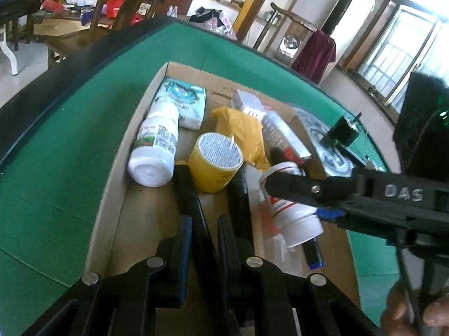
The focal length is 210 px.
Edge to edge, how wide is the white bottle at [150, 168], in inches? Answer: 1.1 in
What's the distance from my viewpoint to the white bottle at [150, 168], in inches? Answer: 5.3 in
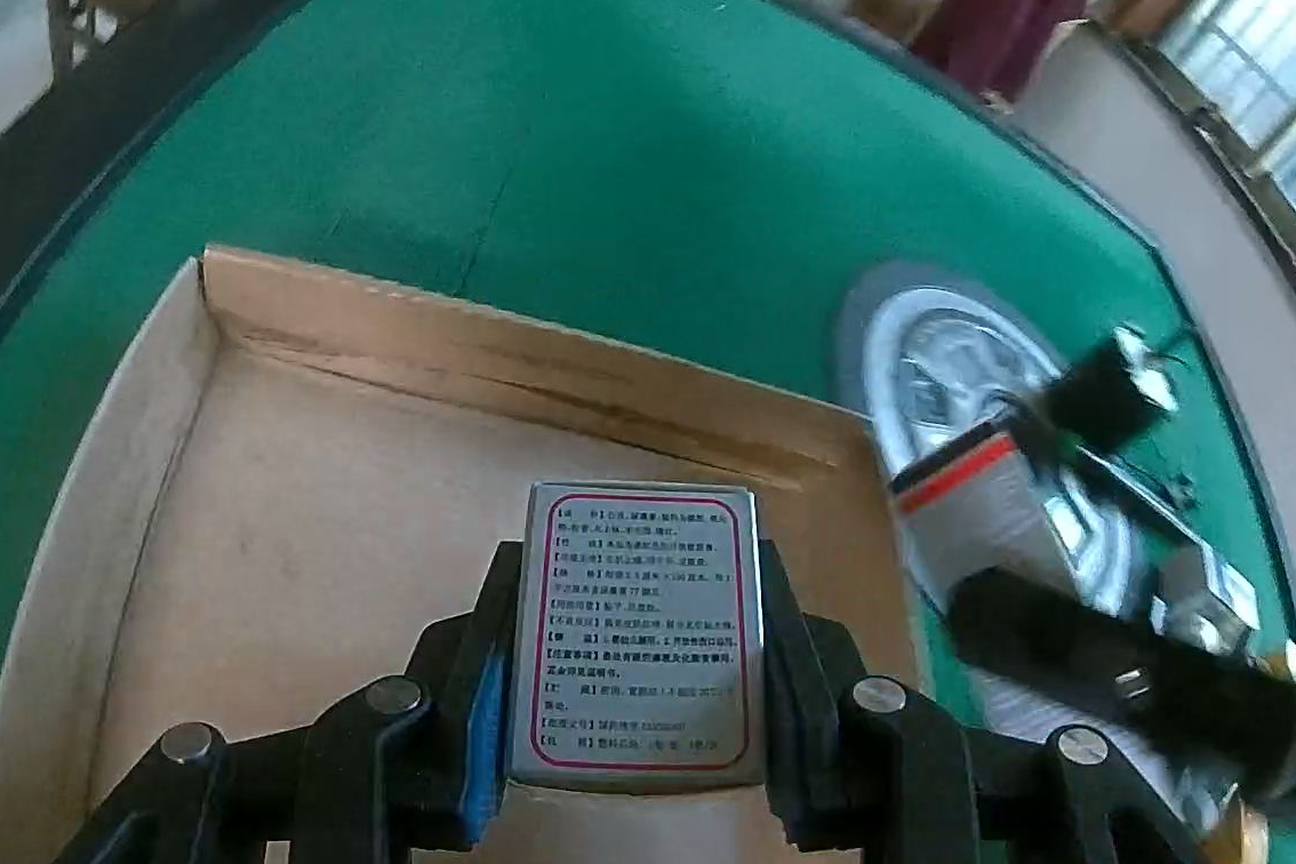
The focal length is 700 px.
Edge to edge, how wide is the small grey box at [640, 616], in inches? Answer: 1.3 in
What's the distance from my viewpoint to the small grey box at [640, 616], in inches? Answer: 3.7 in
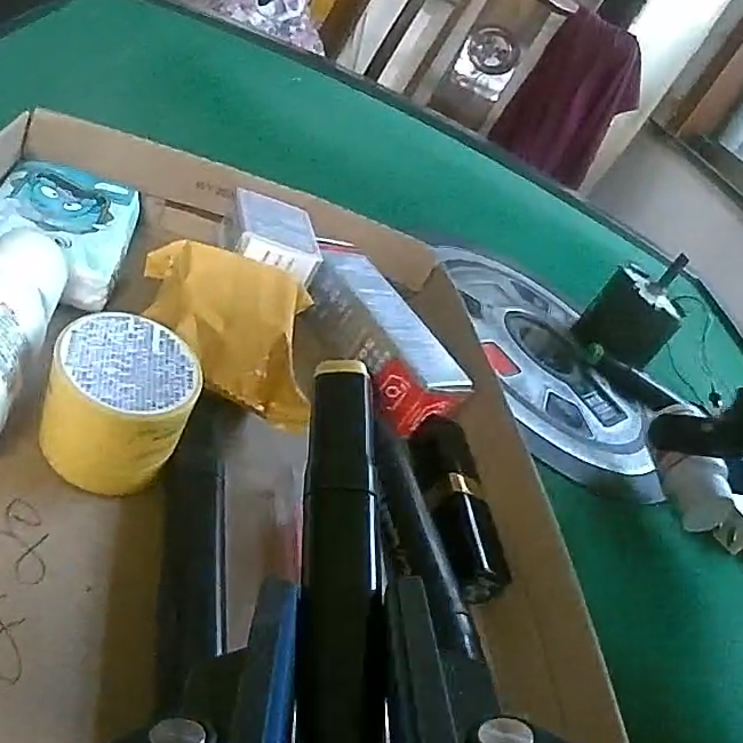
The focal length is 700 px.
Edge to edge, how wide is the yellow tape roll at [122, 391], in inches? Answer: 1.4 in
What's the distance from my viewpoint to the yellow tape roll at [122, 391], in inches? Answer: 6.3 in
